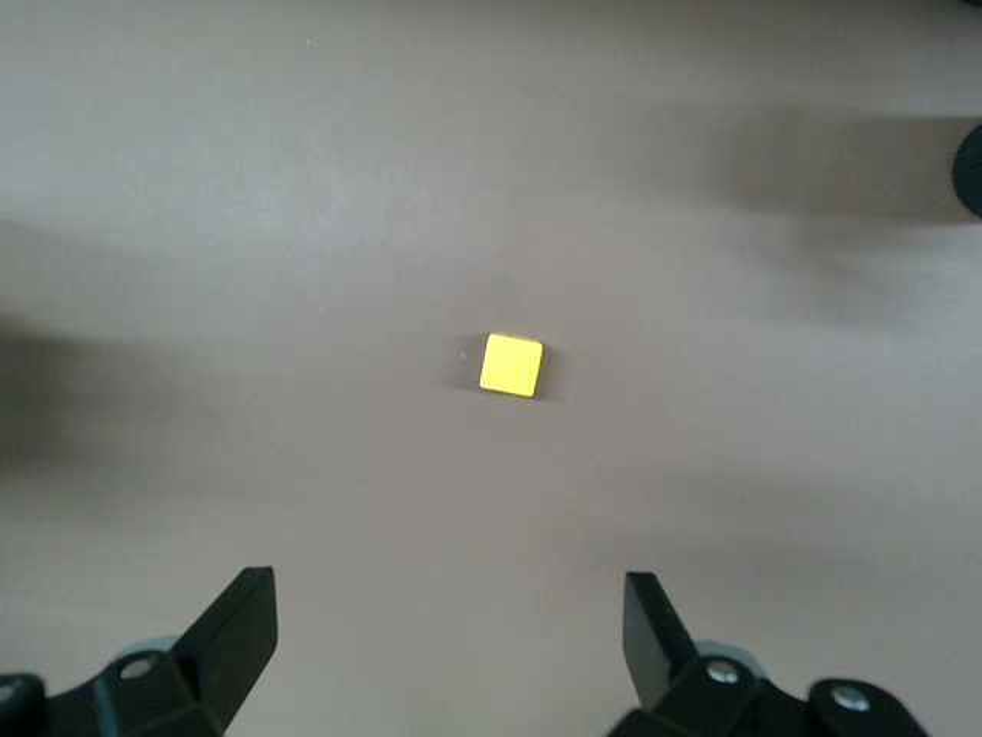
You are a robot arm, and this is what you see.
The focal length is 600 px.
Prompt: how to center the jaws on the yellow block? left or right, up or down, how much
Response: right by 3.1 centimeters, up by 2.9 centimeters

Prompt: In the approach direction, what's the distance between the fingertips and the yellow block?
Response: 38.0 centimeters

